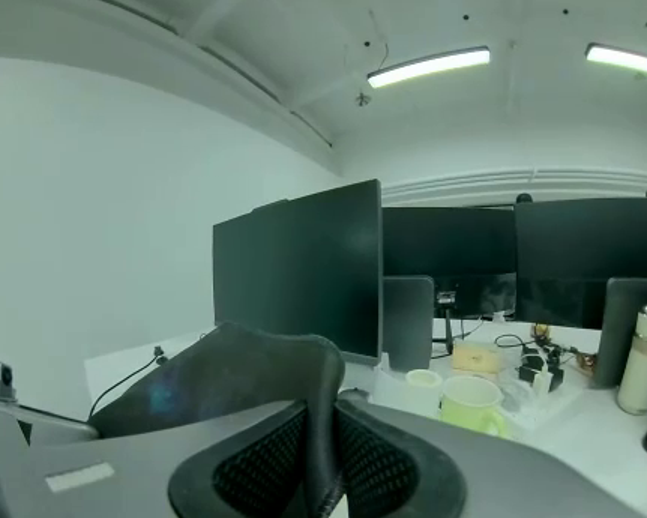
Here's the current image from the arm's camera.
Q1. How far away from the viewer does point 254,155 sit, in feet?
A1. 7.6 ft.

Q2. What's the length of the vector from point 170,266 to point 340,156, in feet?
A2. 10.8 ft.

Q3. What's the distance from my viewpoint to point 451,302, in feet?
A3. 2.2 ft.

Q4. Report the depth value at point 189,219. Report lengths in feet.
A4. 5.3 ft.

Q5. Quick check: how far is point 254,155 from point 177,307, in feet?
A5. 5.7 ft.

Q6. Tell me the distance from the viewpoint to point 177,307. Report lengths in feet.
A6. 4.7 ft.

Q7. Find the depth of point 421,174. Report lengths in feet.
A7. 9.9 ft.

